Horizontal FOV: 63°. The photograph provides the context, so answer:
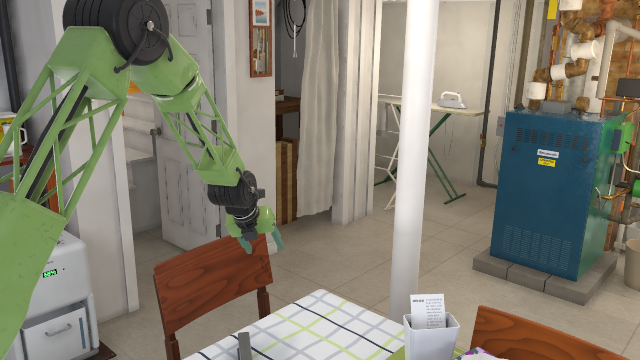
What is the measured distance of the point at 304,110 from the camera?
3837mm

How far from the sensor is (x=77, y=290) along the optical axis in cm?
243.2

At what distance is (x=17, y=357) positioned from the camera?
229.1 centimetres

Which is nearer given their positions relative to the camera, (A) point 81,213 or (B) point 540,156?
(A) point 81,213

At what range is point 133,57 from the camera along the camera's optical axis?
0.792m

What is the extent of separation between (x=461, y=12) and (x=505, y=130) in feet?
7.805

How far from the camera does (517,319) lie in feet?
4.693

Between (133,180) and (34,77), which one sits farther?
(133,180)

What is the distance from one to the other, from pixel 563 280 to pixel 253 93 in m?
2.304

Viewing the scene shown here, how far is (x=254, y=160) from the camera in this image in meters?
3.490

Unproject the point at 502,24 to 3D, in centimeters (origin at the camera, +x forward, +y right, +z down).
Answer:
(500.8, 176.3, -150.2)

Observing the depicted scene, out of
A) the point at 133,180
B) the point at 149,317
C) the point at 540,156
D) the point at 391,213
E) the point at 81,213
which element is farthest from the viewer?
the point at 391,213

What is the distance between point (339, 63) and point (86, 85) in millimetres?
3358

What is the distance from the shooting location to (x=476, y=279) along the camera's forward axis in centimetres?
345.7

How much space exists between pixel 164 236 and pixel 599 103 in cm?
317.3

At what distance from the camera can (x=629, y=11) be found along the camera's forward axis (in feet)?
11.570

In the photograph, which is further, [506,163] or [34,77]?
[506,163]

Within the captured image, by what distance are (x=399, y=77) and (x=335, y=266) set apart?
9.857 ft

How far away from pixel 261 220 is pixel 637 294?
304.4cm

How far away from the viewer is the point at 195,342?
271.7 cm

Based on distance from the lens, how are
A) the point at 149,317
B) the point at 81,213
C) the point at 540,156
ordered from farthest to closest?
the point at 540,156, the point at 149,317, the point at 81,213

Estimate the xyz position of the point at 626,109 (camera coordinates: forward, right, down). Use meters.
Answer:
(3.655, 2.161, -0.497)

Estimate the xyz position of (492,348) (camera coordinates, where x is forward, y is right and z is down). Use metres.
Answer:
(1.468, 0.489, 0.477)
